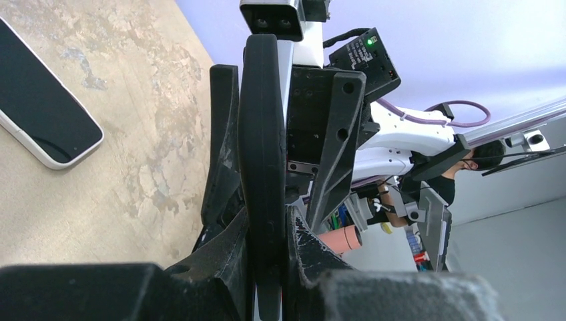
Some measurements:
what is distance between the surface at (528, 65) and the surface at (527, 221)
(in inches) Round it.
124 inches
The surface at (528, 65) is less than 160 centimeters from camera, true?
yes
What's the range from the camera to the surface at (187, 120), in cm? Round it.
51 centimeters
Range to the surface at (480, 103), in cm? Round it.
72 centimeters
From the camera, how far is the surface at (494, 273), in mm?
2800 millimeters
